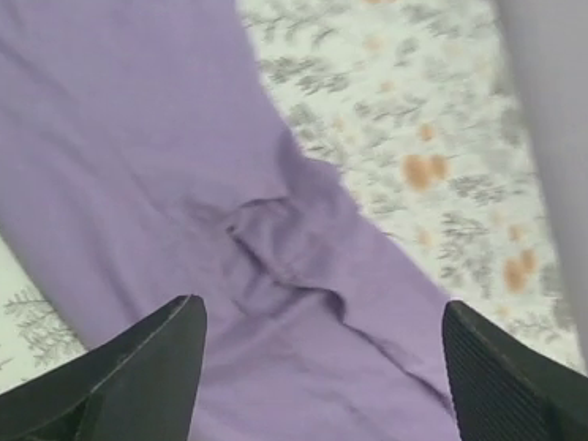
(1) For this image, determine the depth of the point at 574,165. Report lengths in centimeters. No need to be exact.
Solution: 77 cm
(2) Give me the depth of the point at 248,310. Report lengths in centimeters. No need to be exact.
Solution: 46 cm
(3) What is the direct line distance between the point at 378,163 and the point at 248,310? Report lengths in centimeters. No need to be exact.
Solution: 21 cm
